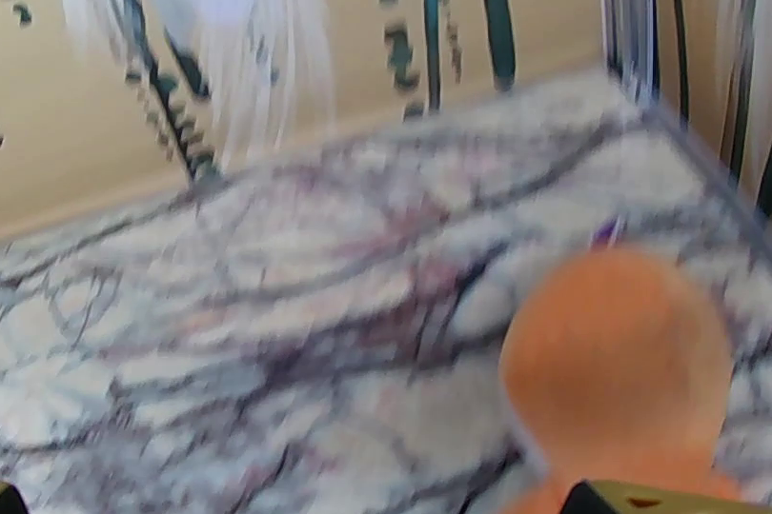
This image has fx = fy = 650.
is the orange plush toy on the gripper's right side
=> Yes
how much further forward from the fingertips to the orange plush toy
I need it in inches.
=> Approximately 4.1 inches.
